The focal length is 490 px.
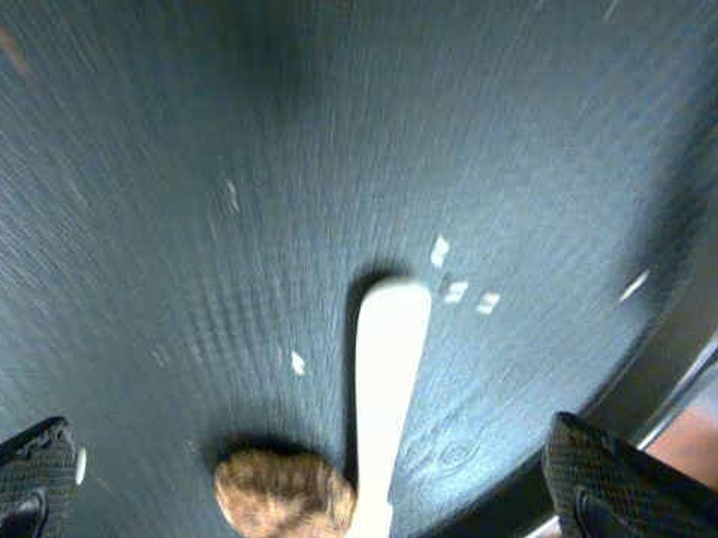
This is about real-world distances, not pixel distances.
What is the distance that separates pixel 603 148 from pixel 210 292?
0.404 feet

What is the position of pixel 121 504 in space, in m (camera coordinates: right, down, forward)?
(-0.085, 0.085, 0.166)

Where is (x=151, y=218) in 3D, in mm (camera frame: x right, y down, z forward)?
(-53, -13, 119)

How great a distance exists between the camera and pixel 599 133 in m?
0.148

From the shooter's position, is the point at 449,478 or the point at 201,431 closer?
the point at 201,431

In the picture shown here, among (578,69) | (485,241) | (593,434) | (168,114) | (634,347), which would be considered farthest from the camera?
(634,347)

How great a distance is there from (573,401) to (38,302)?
203 mm

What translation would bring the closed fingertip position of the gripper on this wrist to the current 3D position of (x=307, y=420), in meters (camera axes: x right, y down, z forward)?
(-0.009, 0.020, 0.077)

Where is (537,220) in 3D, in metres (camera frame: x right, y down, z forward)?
(0.055, -0.015, 0.157)

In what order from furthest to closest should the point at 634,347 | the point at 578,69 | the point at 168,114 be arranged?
the point at 634,347 → the point at 578,69 → the point at 168,114

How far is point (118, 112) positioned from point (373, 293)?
8.5 centimetres

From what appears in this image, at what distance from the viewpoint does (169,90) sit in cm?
10.5

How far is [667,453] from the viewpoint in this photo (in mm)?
274

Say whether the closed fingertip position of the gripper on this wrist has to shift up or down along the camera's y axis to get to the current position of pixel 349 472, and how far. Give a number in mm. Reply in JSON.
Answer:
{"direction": "down", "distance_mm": 47}

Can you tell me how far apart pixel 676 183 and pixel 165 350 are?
17.1 centimetres

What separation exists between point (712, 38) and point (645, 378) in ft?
0.424

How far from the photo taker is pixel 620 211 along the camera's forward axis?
0.544 ft

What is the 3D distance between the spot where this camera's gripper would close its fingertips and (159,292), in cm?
6.3

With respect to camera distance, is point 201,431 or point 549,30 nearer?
point 549,30

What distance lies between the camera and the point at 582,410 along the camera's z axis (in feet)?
0.717

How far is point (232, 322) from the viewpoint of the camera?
5.57 inches

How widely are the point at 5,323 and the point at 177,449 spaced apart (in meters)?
0.070

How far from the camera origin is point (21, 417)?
5.34 inches

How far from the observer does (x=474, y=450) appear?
0.691 ft

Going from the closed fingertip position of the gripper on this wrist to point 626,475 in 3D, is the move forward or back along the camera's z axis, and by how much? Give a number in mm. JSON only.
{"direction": "back", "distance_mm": 19}

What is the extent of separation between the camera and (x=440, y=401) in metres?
0.188

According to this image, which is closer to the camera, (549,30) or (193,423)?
(549,30)
